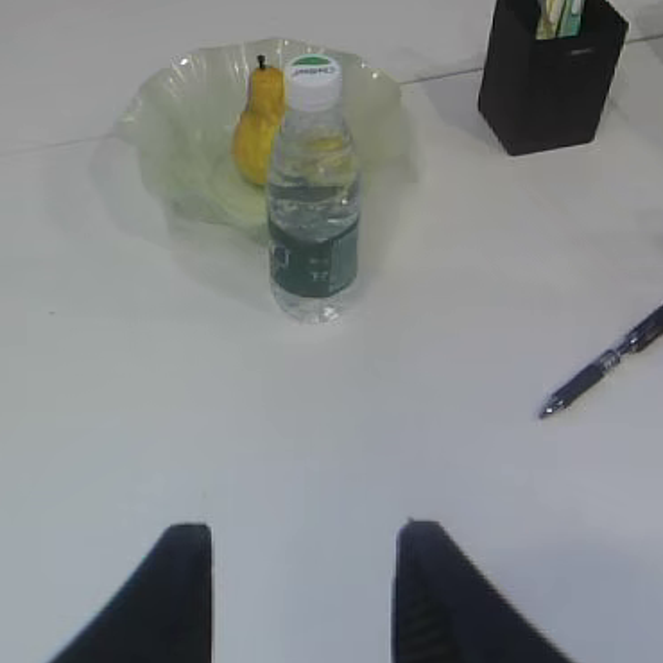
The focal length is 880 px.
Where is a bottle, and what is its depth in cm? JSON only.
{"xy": [314, 169], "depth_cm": 51.0}
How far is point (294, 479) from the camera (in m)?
0.522
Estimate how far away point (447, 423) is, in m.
0.546
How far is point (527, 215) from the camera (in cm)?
66.5
